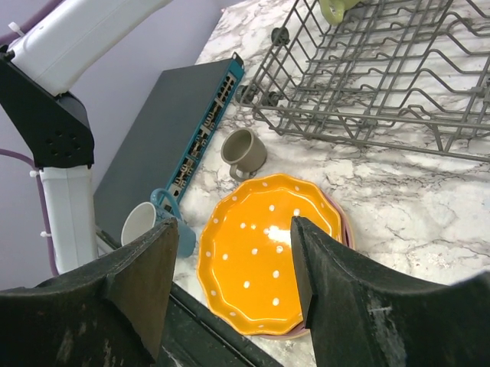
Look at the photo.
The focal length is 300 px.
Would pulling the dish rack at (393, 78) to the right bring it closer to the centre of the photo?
no
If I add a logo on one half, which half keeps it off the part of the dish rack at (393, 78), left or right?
left
